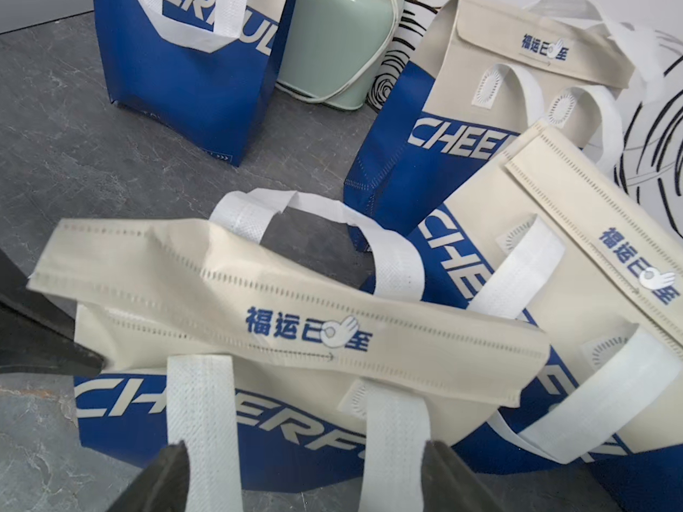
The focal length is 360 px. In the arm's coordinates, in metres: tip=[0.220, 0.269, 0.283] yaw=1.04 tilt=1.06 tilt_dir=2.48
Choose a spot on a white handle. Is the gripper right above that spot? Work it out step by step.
White handle: pixel (177, 33)
Going straight down, the gripper lands at: (234, 492)
Gap right in the image ≈ -0.099 m
Gap up in the image ≈ 0.307 m
Image right, in the arm's axes = (cos(yaw), sin(yaw)) = (cos(1.04), sin(1.04)) = (0.506, 0.862)
Image up, in the arm's axes = (-sin(yaw), cos(yaw)) = (-0.862, 0.506)
Move = gap right × image right + gap up × image up = -0.099 × (0.506, 0.862) + 0.307 × (-0.862, 0.506) = (-0.315, 0.070) m
Goal = tip + move = (0.220, 0.269) + (-0.315, 0.070) = (-0.095, 0.339) m
Length of the move = √((-0.315)² + 0.070²) = 0.323 m
Lined up (within 0.02 m)? 0.323 ≥ 0.02, so no
